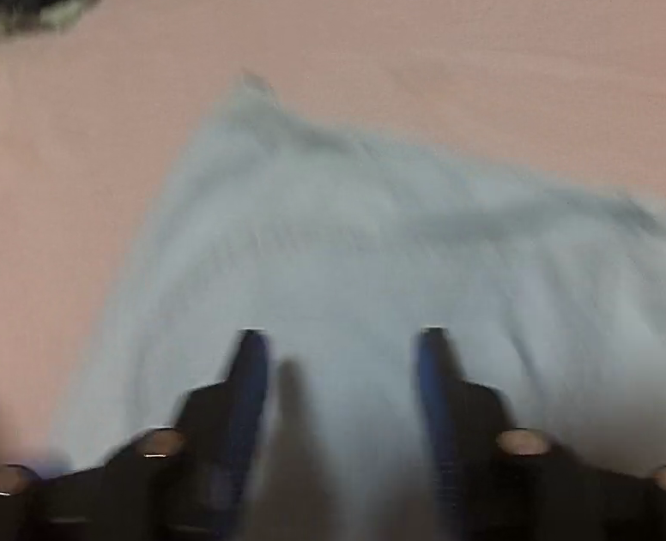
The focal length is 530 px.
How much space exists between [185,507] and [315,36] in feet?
0.919

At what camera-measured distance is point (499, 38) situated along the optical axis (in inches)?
9.98

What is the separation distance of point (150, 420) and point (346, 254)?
3.41 inches

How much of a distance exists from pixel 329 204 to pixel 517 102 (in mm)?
107

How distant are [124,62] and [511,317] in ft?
1.037

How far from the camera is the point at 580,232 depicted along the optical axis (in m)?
0.158

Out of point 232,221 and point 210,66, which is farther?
point 210,66

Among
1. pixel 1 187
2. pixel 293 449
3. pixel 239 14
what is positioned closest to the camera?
pixel 293 449

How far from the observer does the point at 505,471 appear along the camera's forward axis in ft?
0.249

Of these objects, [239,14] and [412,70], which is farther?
[239,14]

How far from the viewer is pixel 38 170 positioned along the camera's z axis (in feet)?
0.923

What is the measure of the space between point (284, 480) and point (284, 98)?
189 millimetres

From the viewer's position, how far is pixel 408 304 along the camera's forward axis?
0.164m

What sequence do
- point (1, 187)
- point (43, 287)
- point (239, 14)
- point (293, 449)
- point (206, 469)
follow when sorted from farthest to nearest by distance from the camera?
1. point (239, 14)
2. point (1, 187)
3. point (43, 287)
4. point (293, 449)
5. point (206, 469)

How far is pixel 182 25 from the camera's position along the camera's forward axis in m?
0.347

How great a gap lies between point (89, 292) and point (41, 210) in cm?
8.0

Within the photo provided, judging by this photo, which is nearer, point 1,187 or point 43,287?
point 43,287

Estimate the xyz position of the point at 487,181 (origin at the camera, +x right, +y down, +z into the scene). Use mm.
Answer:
(53, -30, 175)

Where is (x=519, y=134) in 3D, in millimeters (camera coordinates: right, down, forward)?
(80, -57, 210)

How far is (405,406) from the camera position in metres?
0.149

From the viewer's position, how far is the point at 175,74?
30.4cm

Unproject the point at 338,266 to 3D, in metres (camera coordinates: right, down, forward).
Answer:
(0.002, -0.001, 0.176)

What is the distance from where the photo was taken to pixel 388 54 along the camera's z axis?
0.872 feet
